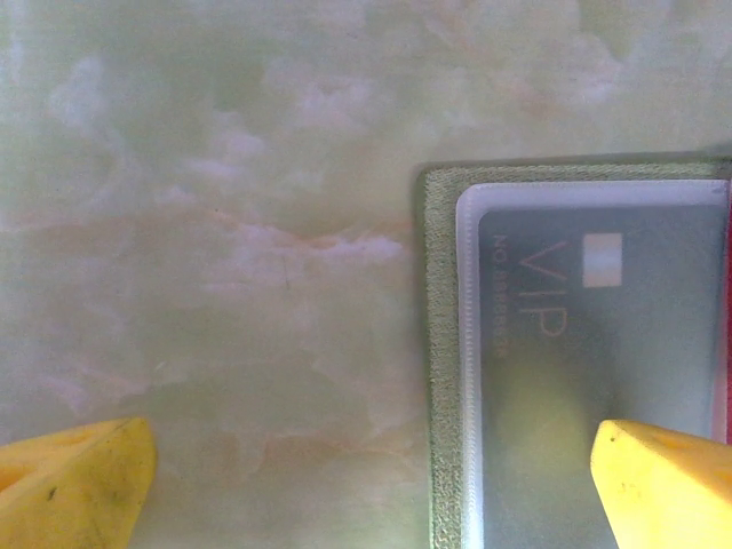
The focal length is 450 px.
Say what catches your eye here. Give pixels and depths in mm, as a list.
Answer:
- dark card marked VIP (561, 332): 99 mm

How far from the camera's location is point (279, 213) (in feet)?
0.307

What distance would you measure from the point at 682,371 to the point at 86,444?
0.401ft

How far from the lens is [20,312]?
91mm

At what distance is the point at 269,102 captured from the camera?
9.2 cm

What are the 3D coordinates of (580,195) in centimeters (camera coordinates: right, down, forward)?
(4.6, -1.7, 9.7)

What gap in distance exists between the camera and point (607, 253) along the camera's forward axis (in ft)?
0.320

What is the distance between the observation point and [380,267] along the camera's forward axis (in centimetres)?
9.6

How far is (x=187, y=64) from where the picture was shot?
9.0 centimetres

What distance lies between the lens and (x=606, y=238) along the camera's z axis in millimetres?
97

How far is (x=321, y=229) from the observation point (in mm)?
94

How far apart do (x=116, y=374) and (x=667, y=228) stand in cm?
12.2

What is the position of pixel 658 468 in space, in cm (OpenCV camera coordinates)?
(4.9, 3.2, 7.4)

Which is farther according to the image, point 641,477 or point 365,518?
point 365,518

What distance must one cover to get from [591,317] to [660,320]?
0.016 meters

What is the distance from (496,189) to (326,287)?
42mm
